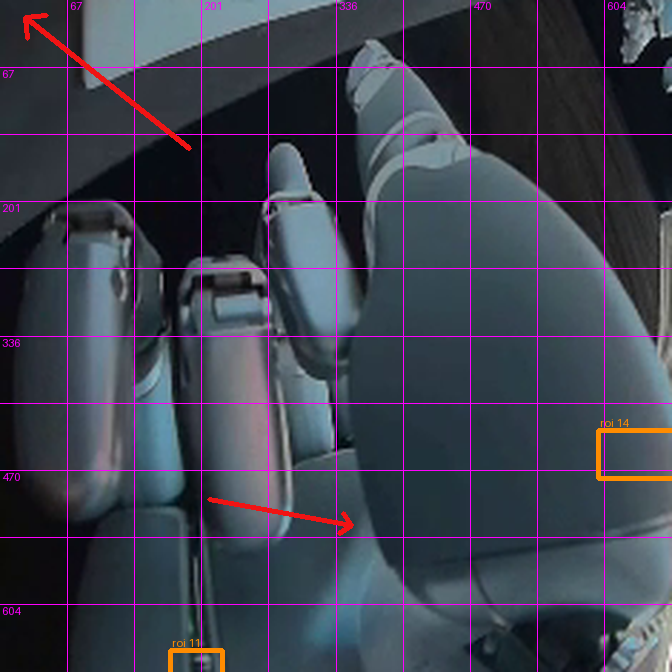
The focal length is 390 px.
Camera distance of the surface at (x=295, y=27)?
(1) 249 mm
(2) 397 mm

1

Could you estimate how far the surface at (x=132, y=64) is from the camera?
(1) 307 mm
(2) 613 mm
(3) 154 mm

3

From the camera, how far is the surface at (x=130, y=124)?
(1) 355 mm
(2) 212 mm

2

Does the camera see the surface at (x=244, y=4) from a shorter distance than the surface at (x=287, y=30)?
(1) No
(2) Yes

2

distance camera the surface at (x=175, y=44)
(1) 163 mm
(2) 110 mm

1

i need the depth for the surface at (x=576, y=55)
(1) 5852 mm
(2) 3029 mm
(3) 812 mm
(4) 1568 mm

4

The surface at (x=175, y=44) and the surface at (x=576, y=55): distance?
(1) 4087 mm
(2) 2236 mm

2

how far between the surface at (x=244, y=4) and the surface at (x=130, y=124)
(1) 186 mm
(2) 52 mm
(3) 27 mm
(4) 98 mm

4

